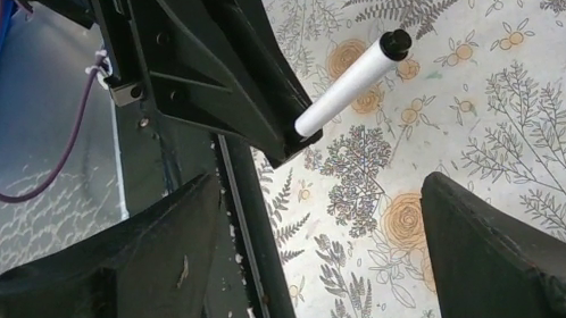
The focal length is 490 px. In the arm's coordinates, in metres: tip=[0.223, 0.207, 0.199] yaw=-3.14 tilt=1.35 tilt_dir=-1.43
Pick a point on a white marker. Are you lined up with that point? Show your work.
White marker: at (386, 53)
Spot straight below the gripper: (490, 266)
Gap right in the image ≈ 0.027 m, ignoring height (the point only appears left of the landing spot because of the viewpoint)
Gap up in the image ≈ 0.033 m
Image right, in the arm's axes = (cos(yaw), sin(yaw)) = (cos(-3.14), sin(-3.14)) = (-1.000, -0.002)
Image up, in the arm's axes = (-sin(yaw), cos(yaw)) = (0.002, -1.000)
Move = gap right × image right + gap up × image up = 0.027 × (-1.000, -0.002) + 0.033 × (0.002, -1.000) = (-0.027, -0.033) m
New position = tip + move = (0.223, 0.207) + (-0.027, -0.033) = (0.196, 0.174) m
Length of the move = √((-0.027)² + (-0.033)²) = 0.043 m
Lined up (within 0.02 m)? 0.043 ≥ 0.02, so no
